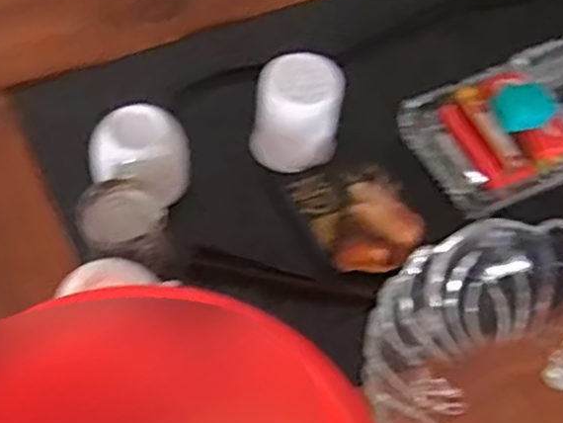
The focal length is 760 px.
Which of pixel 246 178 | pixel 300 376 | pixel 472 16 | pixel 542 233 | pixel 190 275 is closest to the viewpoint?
pixel 300 376

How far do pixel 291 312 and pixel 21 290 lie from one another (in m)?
0.223

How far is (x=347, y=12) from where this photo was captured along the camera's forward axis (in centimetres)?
86.8

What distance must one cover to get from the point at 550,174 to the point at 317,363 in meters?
0.330

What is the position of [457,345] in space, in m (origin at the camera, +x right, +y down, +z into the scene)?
(0.126, 0.097, 0.557)

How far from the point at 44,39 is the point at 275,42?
0.829 ft

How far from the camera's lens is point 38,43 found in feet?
2.301

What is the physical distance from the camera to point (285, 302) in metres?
0.626

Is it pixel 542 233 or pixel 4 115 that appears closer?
pixel 542 233

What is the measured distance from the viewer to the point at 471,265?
559 millimetres

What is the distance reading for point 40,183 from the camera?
661mm

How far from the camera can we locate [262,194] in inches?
26.45

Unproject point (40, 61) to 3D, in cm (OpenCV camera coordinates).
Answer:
(-22.3, -13.6, 70.6)

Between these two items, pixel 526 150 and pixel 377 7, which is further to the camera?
pixel 377 7

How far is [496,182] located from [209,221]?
243 mm

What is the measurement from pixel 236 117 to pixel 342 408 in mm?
330

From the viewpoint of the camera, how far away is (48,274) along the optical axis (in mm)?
618

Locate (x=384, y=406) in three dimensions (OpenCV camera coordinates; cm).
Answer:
(6.5, 12.4, 47.9)

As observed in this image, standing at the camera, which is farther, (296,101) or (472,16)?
(472,16)

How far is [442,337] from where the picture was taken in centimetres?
55.0

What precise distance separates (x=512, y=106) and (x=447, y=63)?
20.9cm

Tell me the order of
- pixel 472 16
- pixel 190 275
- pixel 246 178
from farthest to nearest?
1. pixel 472 16
2. pixel 246 178
3. pixel 190 275

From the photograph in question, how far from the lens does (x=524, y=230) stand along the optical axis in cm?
55.0
